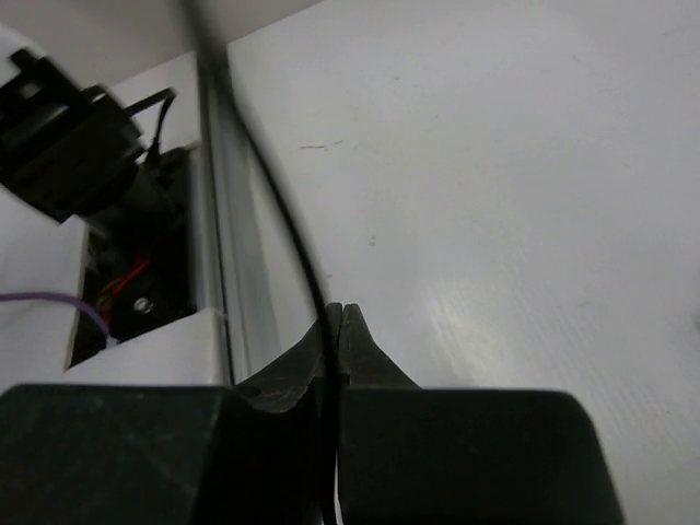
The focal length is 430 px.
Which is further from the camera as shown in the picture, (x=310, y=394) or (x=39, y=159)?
(x=39, y=159)

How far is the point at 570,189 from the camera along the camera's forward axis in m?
0.29

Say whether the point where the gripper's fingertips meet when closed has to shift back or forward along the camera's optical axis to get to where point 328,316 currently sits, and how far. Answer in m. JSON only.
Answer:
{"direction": "back", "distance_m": 0.020}

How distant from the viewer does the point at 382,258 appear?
30.1 centimetres

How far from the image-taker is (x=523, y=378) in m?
0.23

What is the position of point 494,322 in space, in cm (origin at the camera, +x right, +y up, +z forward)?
(8.0, -3.7, 25.4)

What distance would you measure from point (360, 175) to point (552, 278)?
0.554 feet

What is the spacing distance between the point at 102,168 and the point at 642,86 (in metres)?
0.39

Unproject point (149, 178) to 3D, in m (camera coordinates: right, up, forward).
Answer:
(-0.166, 0.064, 0.337)

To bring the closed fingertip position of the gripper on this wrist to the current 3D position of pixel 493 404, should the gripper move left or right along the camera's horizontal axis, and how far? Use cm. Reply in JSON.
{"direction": "right", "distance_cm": 1.6}

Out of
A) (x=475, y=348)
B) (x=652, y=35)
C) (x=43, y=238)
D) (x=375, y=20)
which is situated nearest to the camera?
(x=475, y=348)

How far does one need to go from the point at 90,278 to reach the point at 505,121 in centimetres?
37.9

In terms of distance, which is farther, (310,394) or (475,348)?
(475,348)

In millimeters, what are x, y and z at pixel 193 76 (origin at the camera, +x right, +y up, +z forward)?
(-198, 218, 507)

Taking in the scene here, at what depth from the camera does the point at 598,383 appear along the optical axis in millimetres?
221

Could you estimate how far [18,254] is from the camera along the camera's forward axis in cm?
41.8

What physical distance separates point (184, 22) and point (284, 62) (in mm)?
146

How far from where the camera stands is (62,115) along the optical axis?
255mm

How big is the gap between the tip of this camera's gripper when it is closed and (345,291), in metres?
0.15

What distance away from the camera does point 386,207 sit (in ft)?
1.07

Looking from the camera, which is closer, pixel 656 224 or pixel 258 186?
pixel 656 224

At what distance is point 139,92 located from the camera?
20.50 inches

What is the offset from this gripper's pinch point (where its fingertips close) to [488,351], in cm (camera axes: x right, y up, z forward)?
(8.0, -3.4, 9.6)

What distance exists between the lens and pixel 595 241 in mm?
264

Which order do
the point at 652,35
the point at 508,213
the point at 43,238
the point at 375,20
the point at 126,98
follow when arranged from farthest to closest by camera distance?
the point at 126,98 → the point at 375,20 → the point at 43,238 → the point at 652,35 → the point at 508,213

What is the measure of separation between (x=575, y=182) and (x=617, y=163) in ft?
0.10

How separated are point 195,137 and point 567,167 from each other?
347 mm
